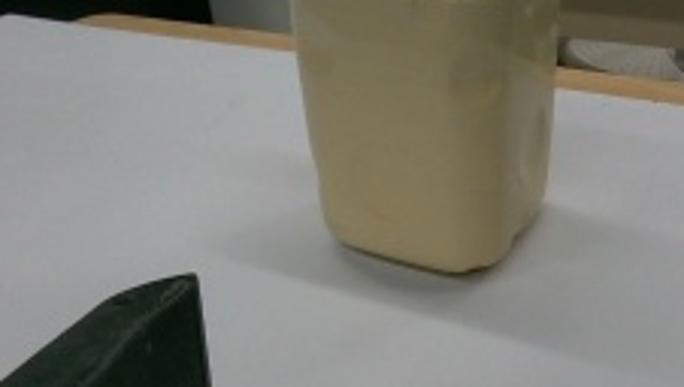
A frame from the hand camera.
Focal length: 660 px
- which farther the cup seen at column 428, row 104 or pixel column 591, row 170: pixel column 591, row 170
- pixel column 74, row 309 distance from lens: 26.8 centimeters
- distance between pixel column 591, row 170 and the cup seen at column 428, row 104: 14.2 centimeters
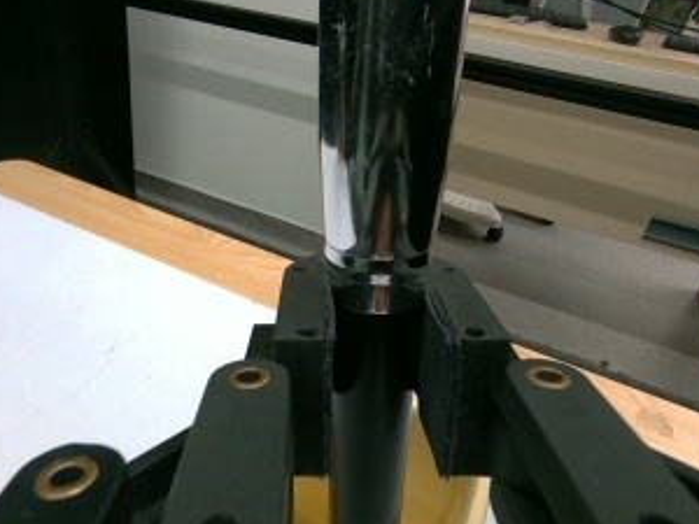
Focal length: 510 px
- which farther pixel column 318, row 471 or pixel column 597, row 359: pixel column 597, row 359
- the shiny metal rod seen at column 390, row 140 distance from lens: 7.6 centimeters
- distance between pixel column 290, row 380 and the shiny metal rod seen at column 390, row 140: 3.8 centimeters
